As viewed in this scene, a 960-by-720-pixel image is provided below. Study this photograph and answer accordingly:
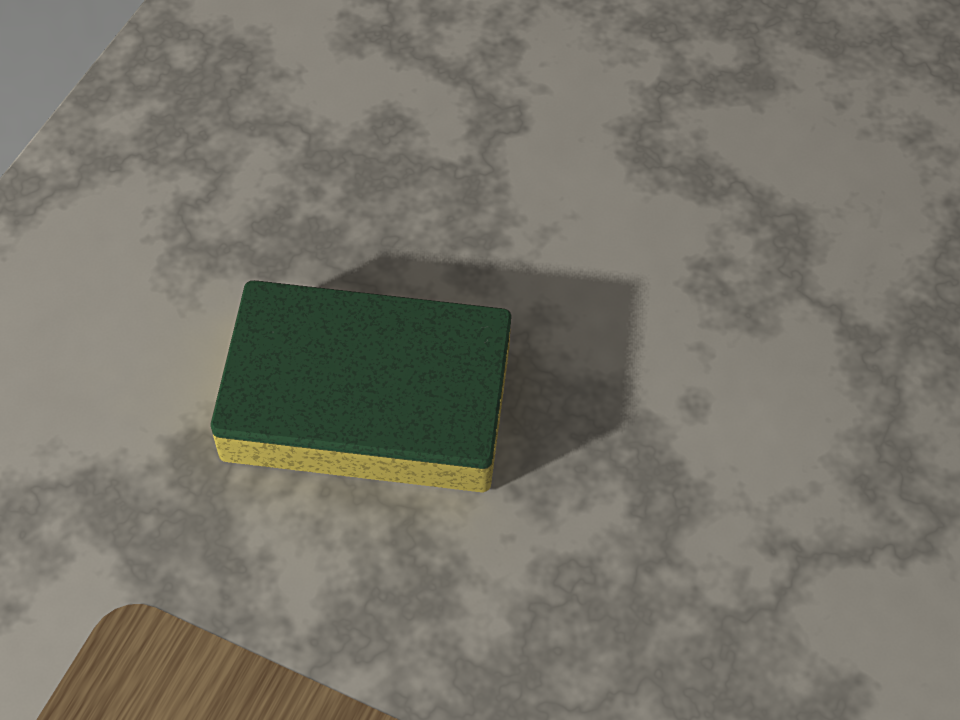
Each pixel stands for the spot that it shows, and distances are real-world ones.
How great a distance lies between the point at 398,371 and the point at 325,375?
0.085ft

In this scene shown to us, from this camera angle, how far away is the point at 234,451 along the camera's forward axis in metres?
0.541

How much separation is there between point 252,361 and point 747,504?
184 millimetres

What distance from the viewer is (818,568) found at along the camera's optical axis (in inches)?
21.03

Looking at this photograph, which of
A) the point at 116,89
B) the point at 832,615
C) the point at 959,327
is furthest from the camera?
the point at 116,89

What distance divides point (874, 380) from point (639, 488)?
102 millimetres

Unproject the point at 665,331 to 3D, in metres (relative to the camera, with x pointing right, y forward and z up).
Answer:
(0.071, 0.584, 0.011)

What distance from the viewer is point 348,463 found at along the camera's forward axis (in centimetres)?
53.8

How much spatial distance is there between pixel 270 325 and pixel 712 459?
0.168 meters

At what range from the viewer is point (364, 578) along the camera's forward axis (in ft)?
1.736

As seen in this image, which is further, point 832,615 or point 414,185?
point 414,185

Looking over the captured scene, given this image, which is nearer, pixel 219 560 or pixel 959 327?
pixel 219 560

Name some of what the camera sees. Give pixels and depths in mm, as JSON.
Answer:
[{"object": "sponge", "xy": [363, 386], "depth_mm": 540}]

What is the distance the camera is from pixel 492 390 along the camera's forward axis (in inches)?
21.25

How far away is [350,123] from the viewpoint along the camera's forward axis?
63.4cm

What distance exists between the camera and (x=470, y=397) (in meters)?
0.538

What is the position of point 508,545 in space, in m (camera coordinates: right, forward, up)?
(0.010, 0.537, -0.065)

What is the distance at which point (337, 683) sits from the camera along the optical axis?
0.509 meters
